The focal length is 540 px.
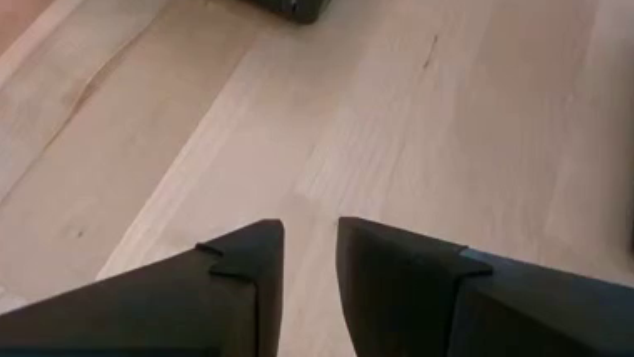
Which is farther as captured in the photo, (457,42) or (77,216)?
(457,42)

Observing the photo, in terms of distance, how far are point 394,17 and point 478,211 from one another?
4.37 inches

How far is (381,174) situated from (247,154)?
0.187 ft

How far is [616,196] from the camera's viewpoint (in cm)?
24.7

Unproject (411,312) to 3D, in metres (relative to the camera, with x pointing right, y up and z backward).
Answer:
(0.012, -0.017, -0.073)

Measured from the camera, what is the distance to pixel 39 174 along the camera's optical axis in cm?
20.5

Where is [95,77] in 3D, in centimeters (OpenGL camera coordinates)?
(-10.0, 4.6, -23.2)

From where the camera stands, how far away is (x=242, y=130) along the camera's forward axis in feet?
0.759

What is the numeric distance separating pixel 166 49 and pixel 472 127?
146mm

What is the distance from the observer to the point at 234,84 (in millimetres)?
243

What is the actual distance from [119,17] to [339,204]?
0.141m

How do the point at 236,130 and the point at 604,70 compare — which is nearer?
the point at 236,130

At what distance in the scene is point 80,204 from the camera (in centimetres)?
20.2

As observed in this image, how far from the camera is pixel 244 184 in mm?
219

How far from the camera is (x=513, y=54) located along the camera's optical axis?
0.921ft

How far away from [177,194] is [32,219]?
0.056 m

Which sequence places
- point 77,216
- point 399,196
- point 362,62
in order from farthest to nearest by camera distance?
point 362,62, point 399,196, point 77,216

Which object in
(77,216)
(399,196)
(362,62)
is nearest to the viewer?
(77,216)

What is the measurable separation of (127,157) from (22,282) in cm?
6.2

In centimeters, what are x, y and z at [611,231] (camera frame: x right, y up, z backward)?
(12.1, -2.1, -23.8)

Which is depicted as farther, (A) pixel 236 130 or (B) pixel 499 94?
(B) pixel 499 94

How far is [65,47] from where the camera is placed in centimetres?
23.7

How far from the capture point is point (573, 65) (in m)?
0.283
